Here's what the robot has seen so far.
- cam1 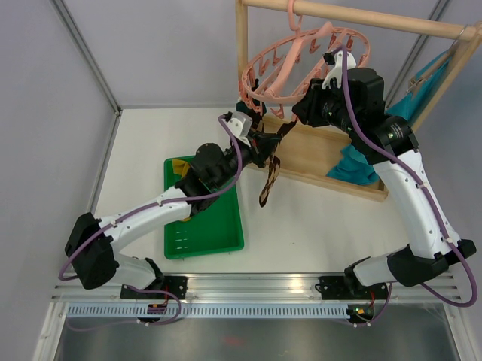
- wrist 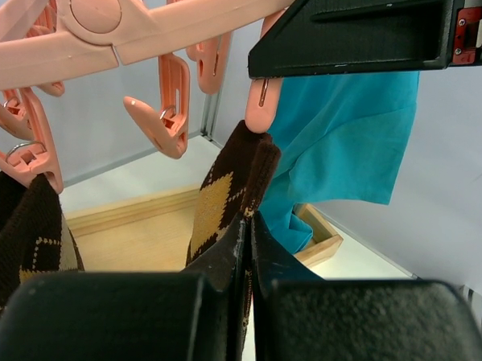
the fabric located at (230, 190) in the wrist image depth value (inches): 7
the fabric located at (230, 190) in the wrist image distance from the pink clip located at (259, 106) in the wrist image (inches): 2
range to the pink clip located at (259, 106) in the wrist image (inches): 6
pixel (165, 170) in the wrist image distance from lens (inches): 28
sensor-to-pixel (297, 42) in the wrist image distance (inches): 5
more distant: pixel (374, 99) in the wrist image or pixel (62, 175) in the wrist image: pixel (62, 175) in the wrist image
